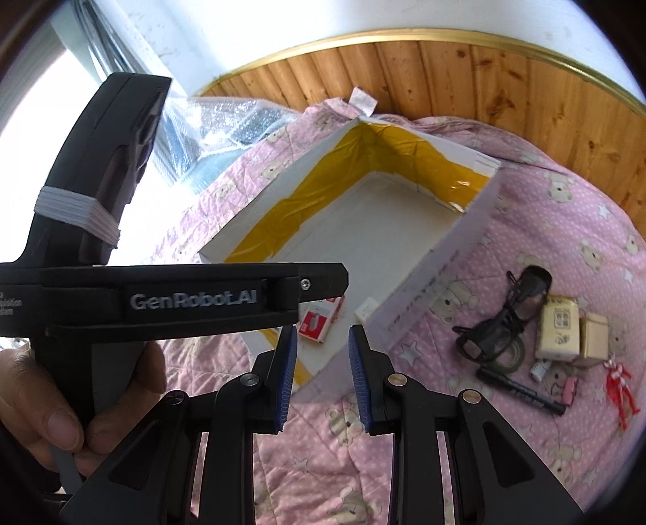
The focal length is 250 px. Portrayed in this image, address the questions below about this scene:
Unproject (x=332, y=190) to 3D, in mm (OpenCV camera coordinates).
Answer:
(19, -121, 381)

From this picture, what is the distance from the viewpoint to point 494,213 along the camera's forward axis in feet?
0.950

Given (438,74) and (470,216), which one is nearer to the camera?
(470,216)

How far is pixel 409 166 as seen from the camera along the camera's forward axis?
33.1 cm

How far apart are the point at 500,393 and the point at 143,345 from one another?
309mm

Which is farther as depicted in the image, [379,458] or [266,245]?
[266,245]

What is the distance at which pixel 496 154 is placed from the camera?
0.307m

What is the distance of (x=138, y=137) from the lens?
0.222ft

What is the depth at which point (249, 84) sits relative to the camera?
2.140 ft

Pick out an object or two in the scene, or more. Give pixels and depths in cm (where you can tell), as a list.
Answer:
- black marker (521, 390)
- white charger (366, 309)
- tape roll (507, 357): 20.6 cm
- quilt remain black glasses (504, 319)
- pink clip (568, 390)

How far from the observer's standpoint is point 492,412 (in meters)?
0.054

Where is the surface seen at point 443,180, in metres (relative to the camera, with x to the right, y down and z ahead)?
(0.167, -0.118, 0.295)

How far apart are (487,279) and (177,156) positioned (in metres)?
1.146

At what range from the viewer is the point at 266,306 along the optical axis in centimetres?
7.3

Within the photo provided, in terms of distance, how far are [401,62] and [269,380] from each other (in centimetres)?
50.0

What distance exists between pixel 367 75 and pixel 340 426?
23.45 inches

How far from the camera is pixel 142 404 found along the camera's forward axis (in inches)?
3.02

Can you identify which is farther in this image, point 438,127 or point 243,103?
point 243,103
